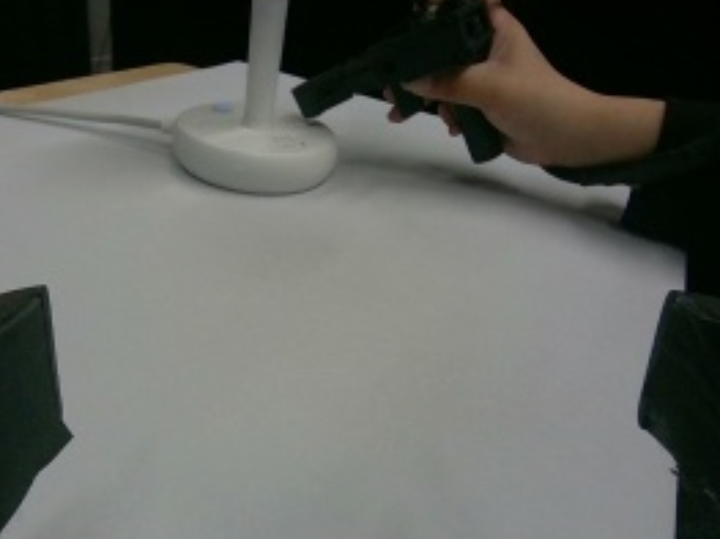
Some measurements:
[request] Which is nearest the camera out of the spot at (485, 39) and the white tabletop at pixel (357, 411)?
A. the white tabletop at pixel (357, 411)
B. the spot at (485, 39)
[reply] A
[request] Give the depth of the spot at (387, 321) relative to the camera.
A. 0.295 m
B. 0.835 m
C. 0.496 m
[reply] A
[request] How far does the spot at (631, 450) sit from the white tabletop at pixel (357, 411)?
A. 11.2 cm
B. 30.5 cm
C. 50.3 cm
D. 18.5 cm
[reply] A
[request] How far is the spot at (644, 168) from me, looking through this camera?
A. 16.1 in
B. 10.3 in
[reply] A
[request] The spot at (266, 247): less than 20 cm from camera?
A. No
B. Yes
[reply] A
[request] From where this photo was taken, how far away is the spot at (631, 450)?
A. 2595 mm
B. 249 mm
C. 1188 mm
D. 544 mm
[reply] B
